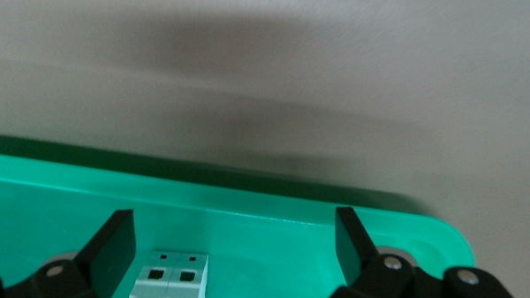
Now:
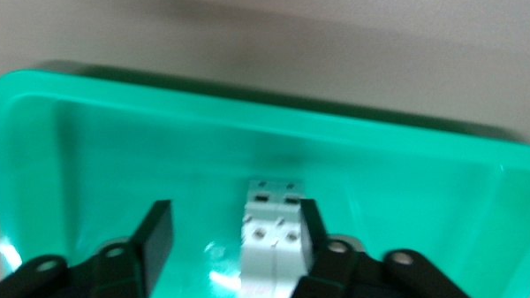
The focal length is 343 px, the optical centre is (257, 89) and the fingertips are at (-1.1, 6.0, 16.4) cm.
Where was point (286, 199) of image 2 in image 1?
[182, 274]
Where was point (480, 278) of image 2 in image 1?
out of view
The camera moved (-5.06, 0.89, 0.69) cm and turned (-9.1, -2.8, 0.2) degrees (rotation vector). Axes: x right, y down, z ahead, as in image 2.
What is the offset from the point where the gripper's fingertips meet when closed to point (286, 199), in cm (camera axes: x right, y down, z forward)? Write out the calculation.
In image 1: (182, 274)
Lens distortion: small
Without the rotation = (182, 274) rotated by (9.1, 2.8, -0.2) degrees = (204, 208)
Shift in x = 204 − 286 = -82 px
Pixels from centre = 204 − 257 = -53 px
Depth = (focal length × move right − pixels from centre × move ahead) ÷ shift = (343 × (-5.06) − (-53) × 0.69) ÷ (-82) = (-1735.58 − (-36.57)) ÷ (-82) = -1699.01 ÷ (-82) = 20.7 cm
Right of the camera = (x − centre x) × depth ÷ focal length = (286 − 257) × 20.7 ÷ 343 = 1.8 cm
Down from the camera = (y − centre y) × depth ÷ focal length = (199 − 89) × 20.7 ÷ 343 = 6.6 cm
From the fingertips = (right, down, depth) − fingertips = (1.8, 6.6, 20.7) − (-1.1, 6.0, 16.4) = (2.9, 0.6, 4.3) cm
Would the fingertips close on that exact spot? no
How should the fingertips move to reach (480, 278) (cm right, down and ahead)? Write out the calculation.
In image 1: out of view, so can't triangulate
Estimated depth ≈ 22.6 cm
Right of the camera ≈ 14.8 cm
Down from the camera ≈ 12.6 cm
From the fingertips = (right, down, depth) − fingertips = (14.8, 12.6, 22.6) − (-1.1, 6.0, 16.4) = (15.9, 6.6, 6.2) cm
Would the fingertips close on that exact spot? no
